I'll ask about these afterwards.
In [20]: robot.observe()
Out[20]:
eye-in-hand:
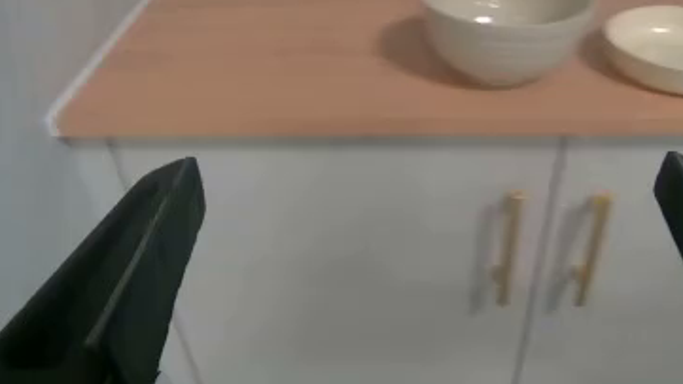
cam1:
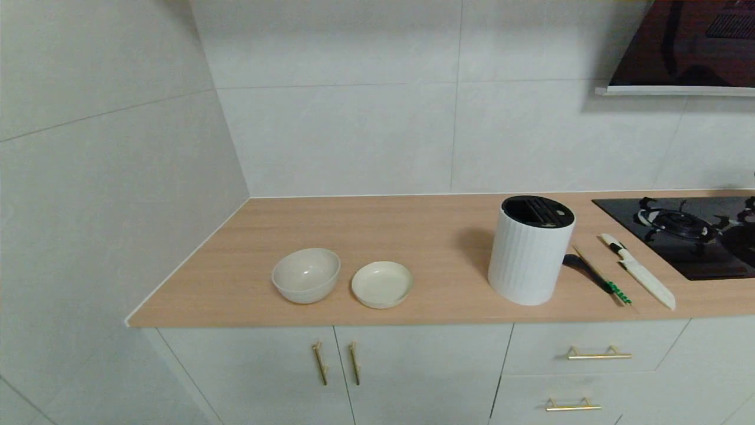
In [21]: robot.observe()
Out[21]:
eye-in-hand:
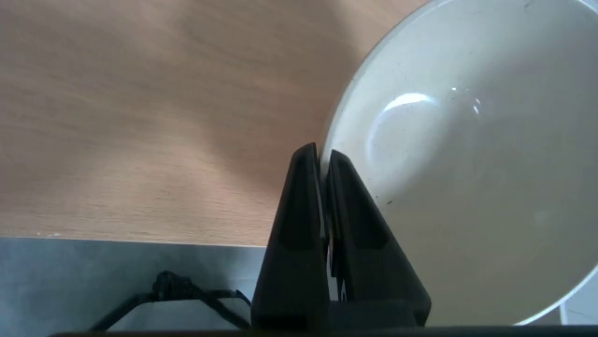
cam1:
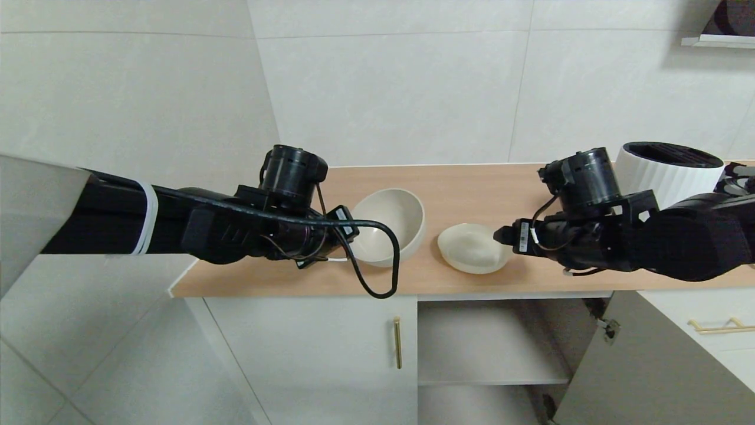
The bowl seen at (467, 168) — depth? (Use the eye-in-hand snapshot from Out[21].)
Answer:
About 18.8 cm.
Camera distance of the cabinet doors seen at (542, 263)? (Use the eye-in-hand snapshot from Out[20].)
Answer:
About 56.2 cm.
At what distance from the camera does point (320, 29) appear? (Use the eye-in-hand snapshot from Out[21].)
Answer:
About 22.1 cm.
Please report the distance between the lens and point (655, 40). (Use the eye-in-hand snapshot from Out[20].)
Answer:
About 57.1 cm.
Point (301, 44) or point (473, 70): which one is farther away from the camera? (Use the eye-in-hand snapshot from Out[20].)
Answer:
Point (301, 44).
